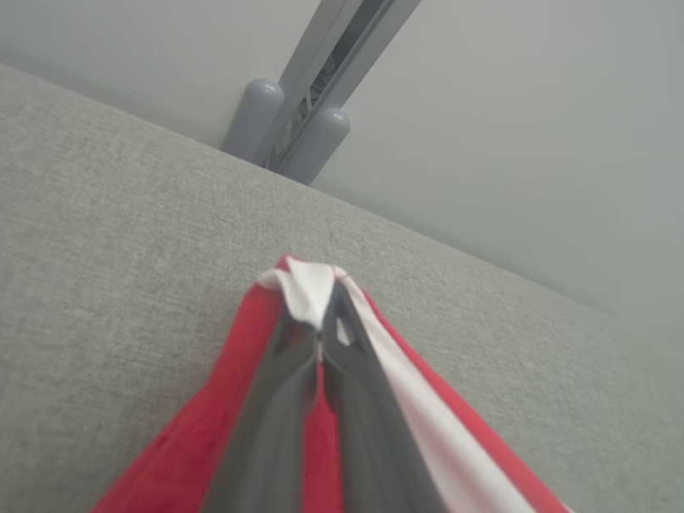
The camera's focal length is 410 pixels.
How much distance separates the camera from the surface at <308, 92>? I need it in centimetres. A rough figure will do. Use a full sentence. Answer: Along the camera's viewing axis, the surface at <308, 92> is 38 centimetres out.
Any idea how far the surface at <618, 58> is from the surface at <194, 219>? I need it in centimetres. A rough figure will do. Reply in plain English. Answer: Straight-line distance, the surface at <618, 58> to the surface at <194, 219>: 37 centimetres.
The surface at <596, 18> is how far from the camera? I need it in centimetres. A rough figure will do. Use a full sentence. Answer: The range from the camera to the surface at <596, 18> is 31 centimetres.
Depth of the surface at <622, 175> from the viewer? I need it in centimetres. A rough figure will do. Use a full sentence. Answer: Looking through the camera, the surface at <622, 175> is about 45 centimetres away.
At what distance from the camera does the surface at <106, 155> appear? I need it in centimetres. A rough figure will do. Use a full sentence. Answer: The z-distance from the camera to the surface at <106, 155> is 15 centimetres.
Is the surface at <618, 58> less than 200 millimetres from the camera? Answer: No
